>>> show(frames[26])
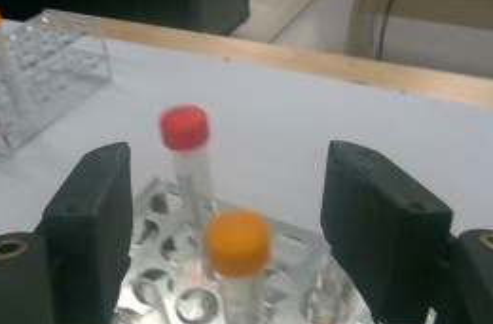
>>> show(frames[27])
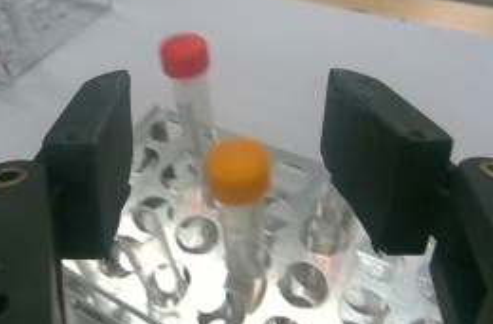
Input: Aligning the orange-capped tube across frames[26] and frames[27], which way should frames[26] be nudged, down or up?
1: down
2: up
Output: 2
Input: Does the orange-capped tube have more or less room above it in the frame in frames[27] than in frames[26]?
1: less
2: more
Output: 1
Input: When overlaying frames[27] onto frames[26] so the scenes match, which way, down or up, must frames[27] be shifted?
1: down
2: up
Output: 1
